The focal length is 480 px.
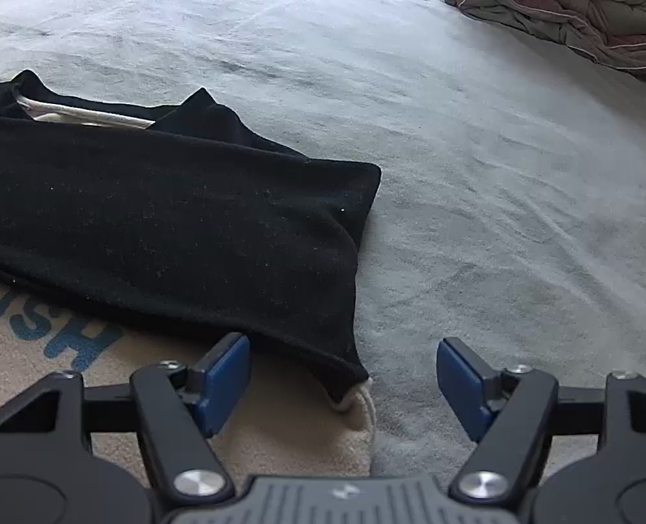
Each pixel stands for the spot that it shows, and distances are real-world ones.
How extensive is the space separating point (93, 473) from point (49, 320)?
0.440 ft

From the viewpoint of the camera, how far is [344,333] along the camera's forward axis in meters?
0.190

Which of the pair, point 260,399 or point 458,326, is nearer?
point 260,399

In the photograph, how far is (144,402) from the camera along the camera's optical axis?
80 mm

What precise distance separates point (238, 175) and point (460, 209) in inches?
5.24

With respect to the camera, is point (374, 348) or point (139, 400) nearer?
point (139, 400)

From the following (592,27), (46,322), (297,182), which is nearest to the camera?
(46,322)

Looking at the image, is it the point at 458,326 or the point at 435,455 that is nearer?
the point at 435,455

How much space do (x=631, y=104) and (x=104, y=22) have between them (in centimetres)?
68.7

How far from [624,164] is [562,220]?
0.565ft

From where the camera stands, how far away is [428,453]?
165 mm

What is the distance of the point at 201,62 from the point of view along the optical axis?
387 mm

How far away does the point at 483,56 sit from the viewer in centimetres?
55.9

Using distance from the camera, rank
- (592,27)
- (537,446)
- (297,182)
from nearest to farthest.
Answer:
1. (537,446)
2. (297,182)
3. (592,27)

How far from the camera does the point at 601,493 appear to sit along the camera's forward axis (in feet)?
0.166

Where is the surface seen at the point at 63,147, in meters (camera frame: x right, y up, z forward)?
(-0.150, 0.063, 0.245)

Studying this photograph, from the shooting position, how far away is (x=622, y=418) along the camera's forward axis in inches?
2.63

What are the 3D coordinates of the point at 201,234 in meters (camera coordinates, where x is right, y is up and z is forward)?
(-0.055, 0.012, 0.216)

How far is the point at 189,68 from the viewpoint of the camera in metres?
0.373

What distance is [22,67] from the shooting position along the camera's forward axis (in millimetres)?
328

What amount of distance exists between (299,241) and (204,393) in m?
0.138

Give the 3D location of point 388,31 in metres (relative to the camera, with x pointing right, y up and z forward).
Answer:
(0.081, 0.288, 0.556)

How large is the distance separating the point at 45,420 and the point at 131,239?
0.457ft
